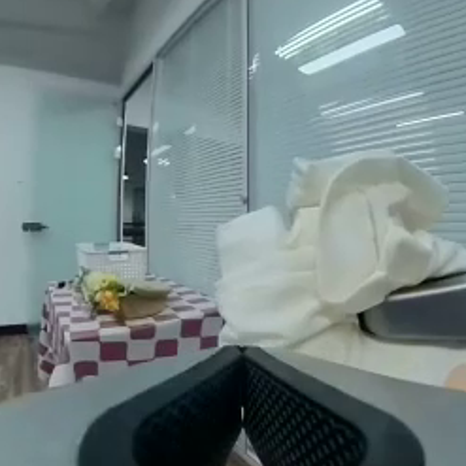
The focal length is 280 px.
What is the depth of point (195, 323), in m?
0.968
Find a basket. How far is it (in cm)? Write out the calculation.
Position in the image: (110, 263)
Edges: (78, 262), (146, 262)
Size in pixels = 146 - 78 = 68 px
Actual size ≈ 27.2 cm
Distance from the camera = focal length * actual size / size in pixels = 280 * 27.2 / 68 = 112.0 cm
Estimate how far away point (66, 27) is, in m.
2.449
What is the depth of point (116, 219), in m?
2.732
